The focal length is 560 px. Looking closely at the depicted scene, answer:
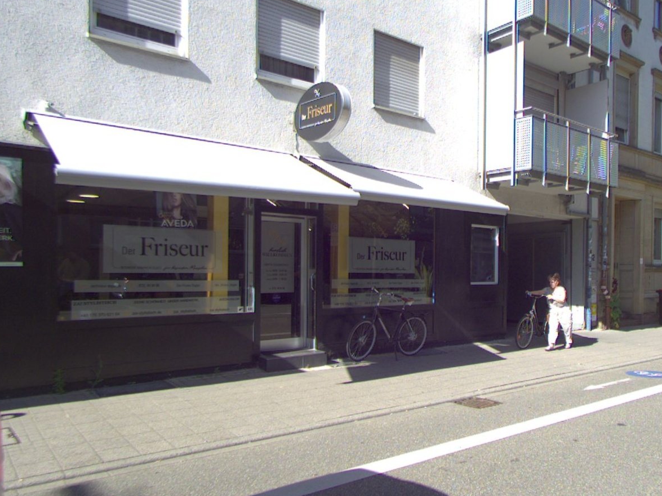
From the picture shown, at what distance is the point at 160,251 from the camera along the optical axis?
7.67 metres

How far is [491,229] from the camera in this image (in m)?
11.8

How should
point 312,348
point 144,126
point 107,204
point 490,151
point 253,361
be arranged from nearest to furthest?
point 144,126, point 253,361, point 312,348, point 490,151, point 107,204

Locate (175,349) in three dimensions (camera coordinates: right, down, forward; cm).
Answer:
(-207, 132, 769)

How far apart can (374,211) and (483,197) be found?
291cm

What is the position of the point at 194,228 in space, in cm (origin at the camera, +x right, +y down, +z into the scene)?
(-186, -25, 794)

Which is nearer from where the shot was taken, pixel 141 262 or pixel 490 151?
pixel 141 262

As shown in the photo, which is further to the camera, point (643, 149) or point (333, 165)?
point (643, 149)

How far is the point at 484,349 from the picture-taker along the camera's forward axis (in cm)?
1031

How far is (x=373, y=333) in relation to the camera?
30.9 ft

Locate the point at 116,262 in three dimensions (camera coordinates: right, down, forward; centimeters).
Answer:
(-270, 18, 739)

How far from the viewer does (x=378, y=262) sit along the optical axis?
974 cm

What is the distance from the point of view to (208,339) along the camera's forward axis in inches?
314

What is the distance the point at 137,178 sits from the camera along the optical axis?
18.6 ft

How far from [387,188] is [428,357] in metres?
3.15

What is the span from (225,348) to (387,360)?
8.66 ft

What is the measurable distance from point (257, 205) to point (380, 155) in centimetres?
256

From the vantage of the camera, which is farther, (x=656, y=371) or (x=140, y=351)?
(x=656, y=371)

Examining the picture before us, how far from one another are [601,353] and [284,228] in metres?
6.38

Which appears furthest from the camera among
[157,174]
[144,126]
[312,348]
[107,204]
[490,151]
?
[107,204]

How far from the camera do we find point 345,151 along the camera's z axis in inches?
373

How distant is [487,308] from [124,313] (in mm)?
7151

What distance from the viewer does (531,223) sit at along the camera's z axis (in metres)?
15.2
